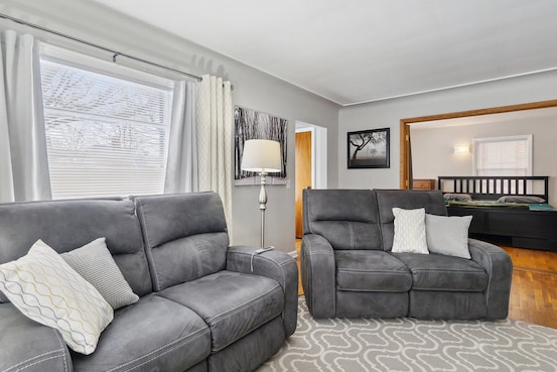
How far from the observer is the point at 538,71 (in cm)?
359

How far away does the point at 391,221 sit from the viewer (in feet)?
9.82

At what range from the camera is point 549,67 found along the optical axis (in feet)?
11.4

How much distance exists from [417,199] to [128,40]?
2993 millimetres

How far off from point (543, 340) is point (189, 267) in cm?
251

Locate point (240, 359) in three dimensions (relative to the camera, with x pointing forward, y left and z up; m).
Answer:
(1.63, 0.21, -0.94)

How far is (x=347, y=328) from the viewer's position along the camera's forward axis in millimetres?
2324

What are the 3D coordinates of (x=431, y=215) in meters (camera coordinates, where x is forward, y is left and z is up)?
(2.93, -1.45, -0.28)

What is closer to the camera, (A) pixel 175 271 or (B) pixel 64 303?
(B) pixel 64 303

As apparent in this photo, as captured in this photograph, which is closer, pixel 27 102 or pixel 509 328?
pixel 27 102

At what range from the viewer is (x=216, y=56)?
3.13 meters

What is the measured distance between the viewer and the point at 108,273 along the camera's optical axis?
1.54 metres

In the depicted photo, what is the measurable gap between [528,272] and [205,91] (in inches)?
172

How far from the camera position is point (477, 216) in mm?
5454

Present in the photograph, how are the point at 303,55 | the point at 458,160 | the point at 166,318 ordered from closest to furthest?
the point at 166,318 < the point at 303,55 < the point at 458,160

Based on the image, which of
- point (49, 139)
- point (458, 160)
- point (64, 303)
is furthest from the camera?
point (458, 160)

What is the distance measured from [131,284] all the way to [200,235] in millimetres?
599

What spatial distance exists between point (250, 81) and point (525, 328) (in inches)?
134

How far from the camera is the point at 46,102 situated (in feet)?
6.59

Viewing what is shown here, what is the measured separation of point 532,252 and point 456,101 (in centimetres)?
268

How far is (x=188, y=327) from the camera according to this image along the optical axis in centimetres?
138

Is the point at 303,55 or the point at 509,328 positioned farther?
the point at 303,55

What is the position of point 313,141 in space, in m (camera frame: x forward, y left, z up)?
(5.23, -0.60, 0.76)
